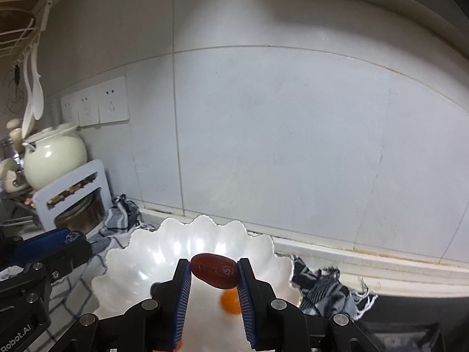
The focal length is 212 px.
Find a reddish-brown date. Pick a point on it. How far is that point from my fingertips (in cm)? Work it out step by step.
Where the fingertips would meet: at (215, 265), depth: about 12.9 cm
Reddish-brown date: at (215, 269), depth: about 11.4 cm
Ahead = object depth - fingertip depth = 11.4 - 12.9 = -1.5 cm
Right of the fingertips: about 0.0 cm
Down from the fingertips: about -0.2 cm
Straight-line distance = sqrt(ahead^2 + right^2 + down^2) = sqrt((-1.5)^2 + 0.0^2 + (-0.2)^2) = 1.5 cm
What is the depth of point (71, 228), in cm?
37.6
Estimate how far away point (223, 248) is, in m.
0.370
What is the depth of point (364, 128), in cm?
22.9
